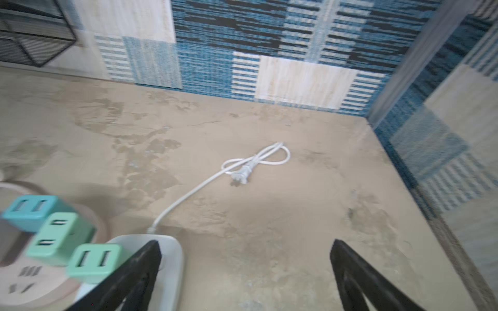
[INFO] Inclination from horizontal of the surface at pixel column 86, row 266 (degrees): 6
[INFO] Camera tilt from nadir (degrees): 42
